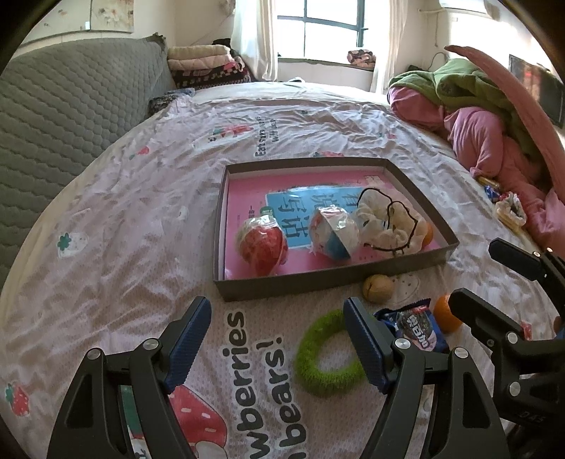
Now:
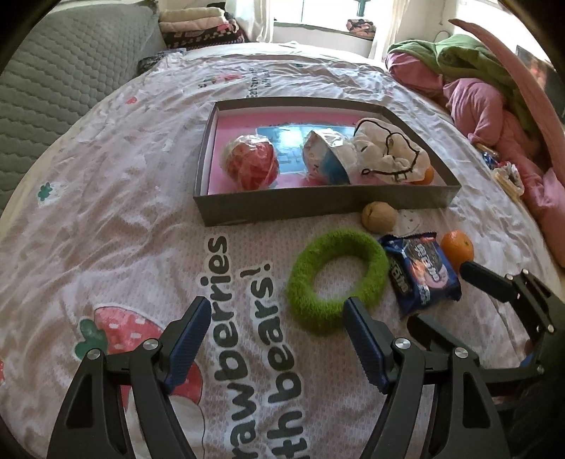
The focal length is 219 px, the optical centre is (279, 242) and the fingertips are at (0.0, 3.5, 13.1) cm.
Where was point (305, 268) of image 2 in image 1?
[310, 346]
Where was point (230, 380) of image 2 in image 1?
[249, 430]
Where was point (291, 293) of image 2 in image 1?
[298, 365]
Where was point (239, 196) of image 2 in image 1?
[253, 281]
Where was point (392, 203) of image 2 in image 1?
[391, 271]
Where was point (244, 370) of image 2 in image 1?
[261, 422]
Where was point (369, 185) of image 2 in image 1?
[369, 262]
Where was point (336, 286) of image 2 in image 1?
[337, 355]
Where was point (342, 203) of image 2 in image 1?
[344, 277]
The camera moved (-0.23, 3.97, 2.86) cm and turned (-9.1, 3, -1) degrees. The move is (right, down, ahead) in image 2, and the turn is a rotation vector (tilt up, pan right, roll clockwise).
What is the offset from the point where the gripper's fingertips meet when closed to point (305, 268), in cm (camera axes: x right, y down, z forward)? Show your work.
In image 1: (310, 346)
Lens distortion: too large to triangulate
Estimated depth ~ 14.5 cm
Right of the camera = (x - centre x) * depth / focal length = (305 - 279) * 14.5 / 219 = 1.7 cm
Down from the camera = (y - centre y) * depth / focal length = (268 - 242) * 14.5 / 219 = 1.7 cm
Offset = (right, down, depth) - fingertips = (1.7, 1.7, 14.5) - (0.0, 3.5, 13.1) = (1.7, -1.8, 1.4) cm
Between the fingers? no
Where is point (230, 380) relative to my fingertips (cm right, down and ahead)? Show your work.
In image 1: (249, 430)
Lens distortion: too large to triangulate
Estimated depth ~ 11.4 cm
Right of the camera ~ -3.1 cm
Down from the camera ~ 8.6 cm
Offset = (right, down, depth) - fingertips = (-3.1, 8.6, 11.4) - (0.0, 3.5, 13.1) = (-3.1, 5.1, -1.7) cm
Between the fingers? no
